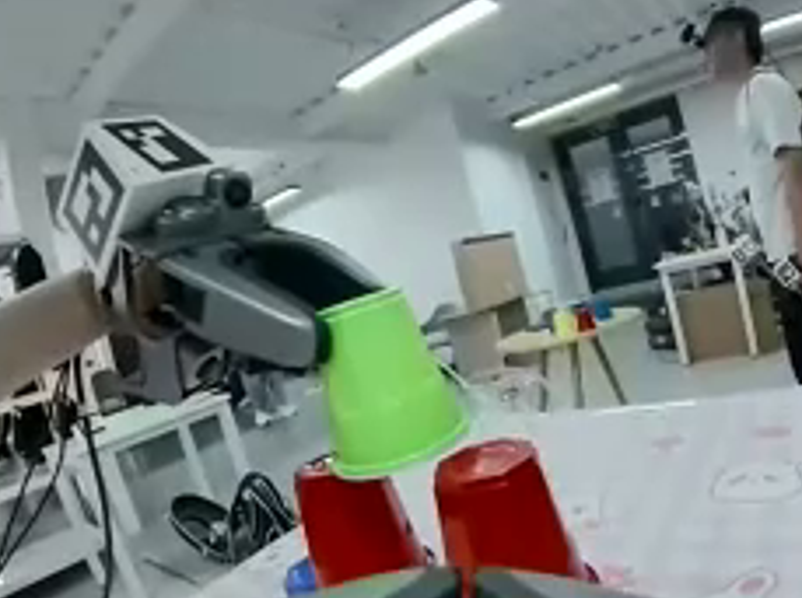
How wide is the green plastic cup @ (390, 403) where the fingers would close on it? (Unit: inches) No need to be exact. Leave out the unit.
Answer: 2
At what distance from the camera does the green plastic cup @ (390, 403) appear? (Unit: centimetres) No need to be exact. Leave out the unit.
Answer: 23
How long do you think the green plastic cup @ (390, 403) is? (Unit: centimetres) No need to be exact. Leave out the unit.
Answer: 8
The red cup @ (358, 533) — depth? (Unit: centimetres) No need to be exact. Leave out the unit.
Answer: 27
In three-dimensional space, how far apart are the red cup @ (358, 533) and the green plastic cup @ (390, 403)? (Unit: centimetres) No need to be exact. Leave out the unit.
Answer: 9
